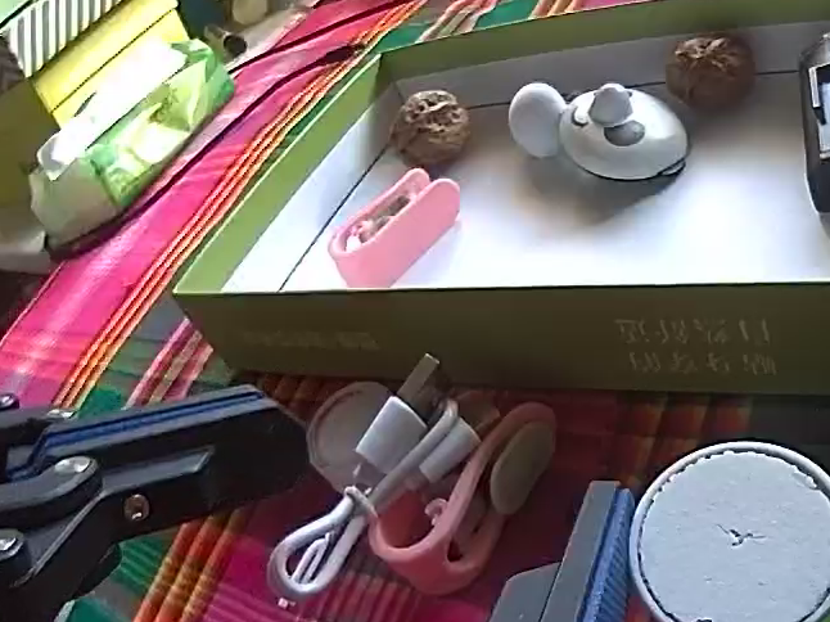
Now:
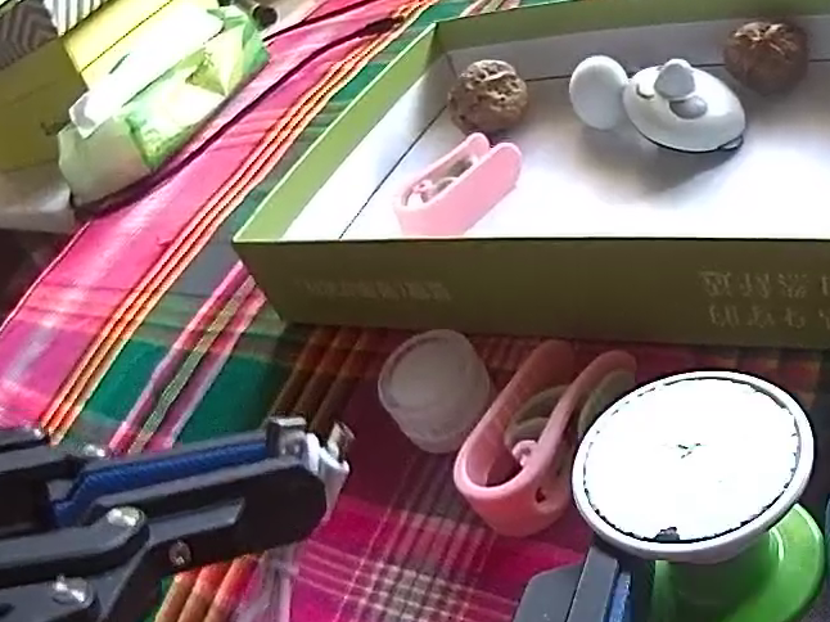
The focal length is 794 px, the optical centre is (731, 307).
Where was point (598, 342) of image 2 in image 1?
[521, 391]
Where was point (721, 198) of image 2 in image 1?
[657, 229]
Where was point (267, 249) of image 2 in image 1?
[206, 302]
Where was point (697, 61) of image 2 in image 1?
[637, 82]
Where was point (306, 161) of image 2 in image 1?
[248, 204]
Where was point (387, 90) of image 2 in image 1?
[333, 125]
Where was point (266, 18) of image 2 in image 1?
[235, 48]
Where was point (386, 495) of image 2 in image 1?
hidden
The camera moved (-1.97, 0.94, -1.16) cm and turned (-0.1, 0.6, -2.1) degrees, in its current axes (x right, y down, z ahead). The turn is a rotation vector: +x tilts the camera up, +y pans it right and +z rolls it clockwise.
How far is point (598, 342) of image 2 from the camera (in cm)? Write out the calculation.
Match in image 1: (521, 391)
Lens distortion: small
Without the rotation = (521, 391) rotated by (0.1, -0.6, 2.1) degrees = (509, 382)
Disparity in x = 509 - 598 = -89 px
Pixels from centre = 509 - 731 = -222 px
Depth = (focal length * move right - pixels from centre * move ahead) / disparity = (794 * (-1.97) - (-222) * (-1.16)) / (-89) = (-1564.18 - 257.52) / (-89) = -1821.7 / (-89) = 20.5 cm
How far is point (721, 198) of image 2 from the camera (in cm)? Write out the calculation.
Match in image 1: (657, 229)
Lens distortion: small
Without the rotation = (657, 229) rotated by (0.1, -0.6, 2.1) degrees = (652, 225)
Disparity in x = 652 - 721 = -69 px
Pixels from centre = 652 - 731 = -79 px
Depth = (focal length * move right - pixels from centre * move ahead) / disparity = (794 * (-1.97) - (-79) * (-1.16)) / (-69) = (-1564.18 - 91.64) / (-69) = -1655.82 / (-69) = 24.0 cm
